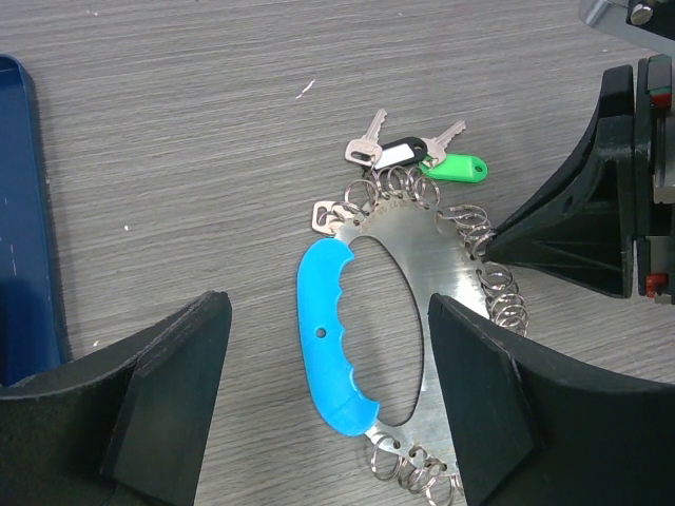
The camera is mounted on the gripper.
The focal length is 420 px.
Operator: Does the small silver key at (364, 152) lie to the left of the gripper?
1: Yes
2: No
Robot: 2
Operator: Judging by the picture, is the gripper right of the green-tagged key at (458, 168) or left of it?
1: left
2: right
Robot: 1
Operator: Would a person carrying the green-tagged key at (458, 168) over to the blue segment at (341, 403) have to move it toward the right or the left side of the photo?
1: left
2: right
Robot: 1
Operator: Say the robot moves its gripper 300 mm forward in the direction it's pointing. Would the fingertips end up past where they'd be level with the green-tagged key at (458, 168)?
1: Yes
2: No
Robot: 1
